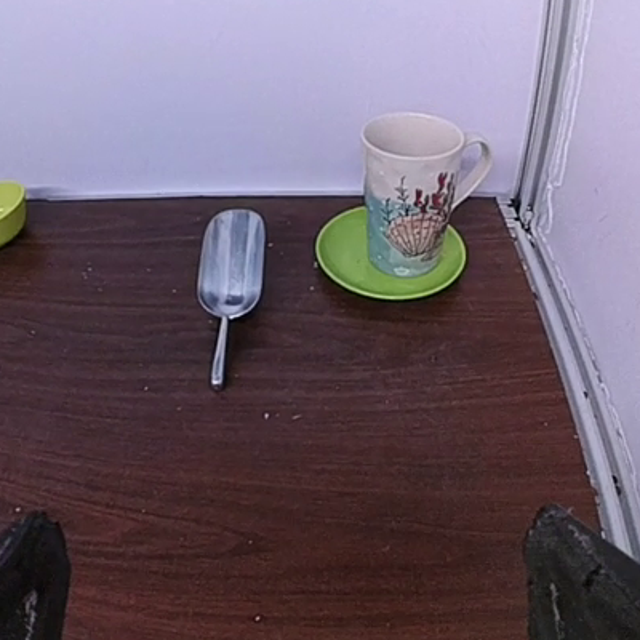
The silver metal scoop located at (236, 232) sits 42 centimeters from the gripper's fingertips.
To be in line with the mug, the fingertips should slide 11 centimeters right.
The mug is at a depth of 44 centimeters.
